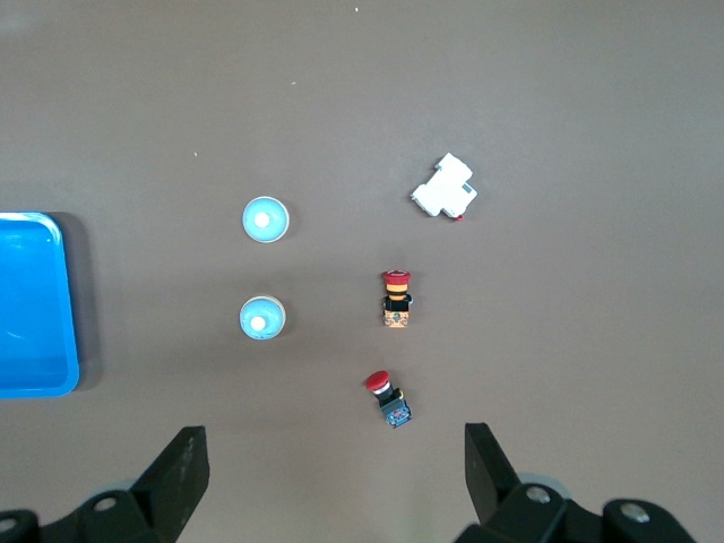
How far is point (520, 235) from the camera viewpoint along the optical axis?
62.9 centimetres

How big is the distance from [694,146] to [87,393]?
95.7 centimetres

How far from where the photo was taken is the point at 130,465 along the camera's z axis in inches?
26.48

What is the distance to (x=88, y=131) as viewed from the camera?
604mm

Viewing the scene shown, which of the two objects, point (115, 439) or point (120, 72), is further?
point (115, 439)

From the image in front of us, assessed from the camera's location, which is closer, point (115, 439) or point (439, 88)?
point (439, 88)

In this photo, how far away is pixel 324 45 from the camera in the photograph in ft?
1.94

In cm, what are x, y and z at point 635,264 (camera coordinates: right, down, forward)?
(39.6, -1.3, 63.6)

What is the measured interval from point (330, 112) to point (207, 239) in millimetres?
250

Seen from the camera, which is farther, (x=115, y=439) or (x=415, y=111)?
(x=115, y=439)

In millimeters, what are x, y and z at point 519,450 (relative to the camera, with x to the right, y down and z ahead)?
(240, 275, 675)

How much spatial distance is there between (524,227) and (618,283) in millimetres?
165

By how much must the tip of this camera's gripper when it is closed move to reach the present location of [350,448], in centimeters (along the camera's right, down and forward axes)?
(-1.2, 21.0, 50.8)

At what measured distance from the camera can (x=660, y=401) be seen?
665mm

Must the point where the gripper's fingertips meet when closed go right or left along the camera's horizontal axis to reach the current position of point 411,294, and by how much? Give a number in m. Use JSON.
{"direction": "right", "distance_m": 0.078}

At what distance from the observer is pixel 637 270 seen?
63.7cm

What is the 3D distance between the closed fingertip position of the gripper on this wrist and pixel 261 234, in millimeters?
454

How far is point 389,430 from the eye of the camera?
2.191ft

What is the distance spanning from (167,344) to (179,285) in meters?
0.09

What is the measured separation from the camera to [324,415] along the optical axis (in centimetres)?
66.4

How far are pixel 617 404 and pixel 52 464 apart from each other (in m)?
0.88

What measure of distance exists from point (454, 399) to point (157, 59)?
64.3 cm

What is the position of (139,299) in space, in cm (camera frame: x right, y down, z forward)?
(-32.9, 3.8, 63.6)

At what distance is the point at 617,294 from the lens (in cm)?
64.2

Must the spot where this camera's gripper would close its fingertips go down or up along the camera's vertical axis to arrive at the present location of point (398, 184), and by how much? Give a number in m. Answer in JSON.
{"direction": "up", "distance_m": 0.184}
